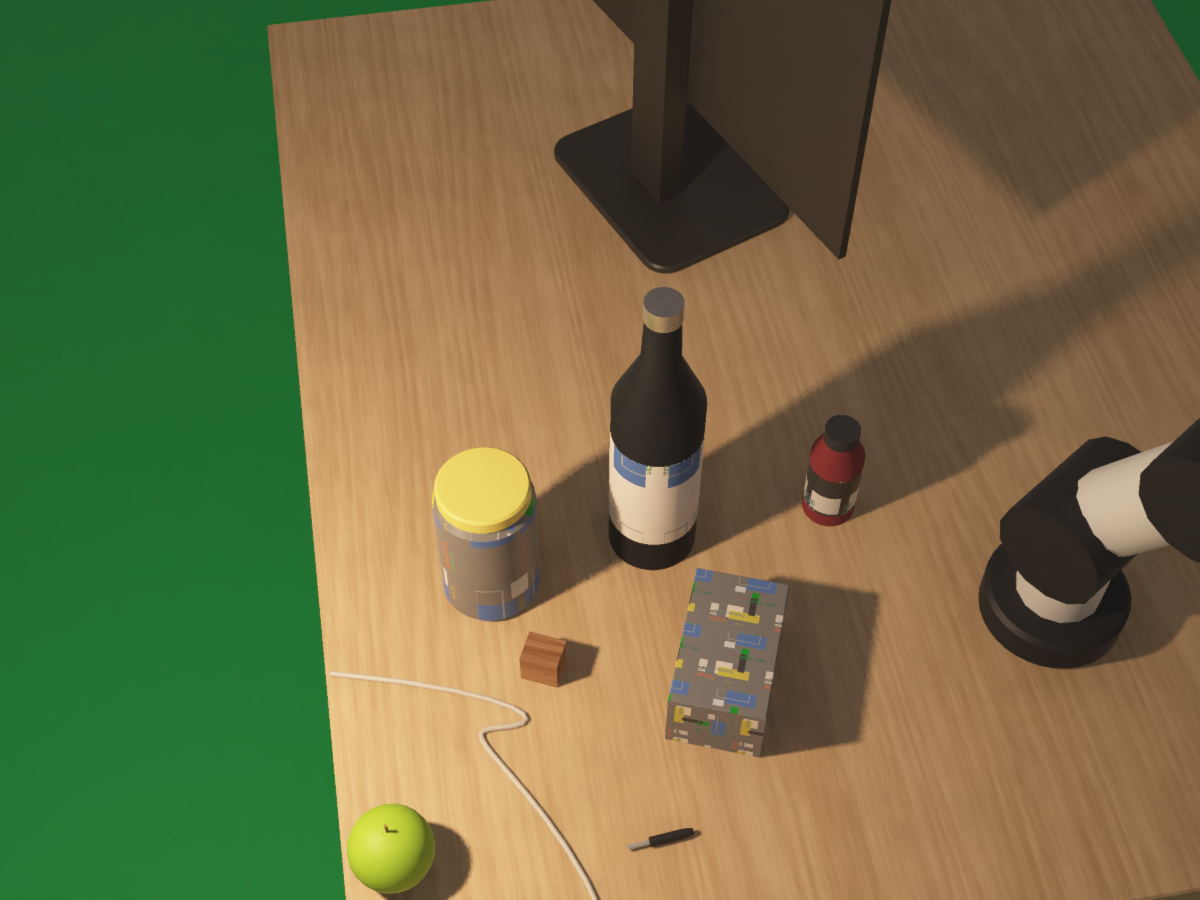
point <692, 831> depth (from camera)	127 cm.
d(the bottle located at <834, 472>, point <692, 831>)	32 cm.
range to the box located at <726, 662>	129 cm.
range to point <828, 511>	143 cm.
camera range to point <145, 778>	227 cm.
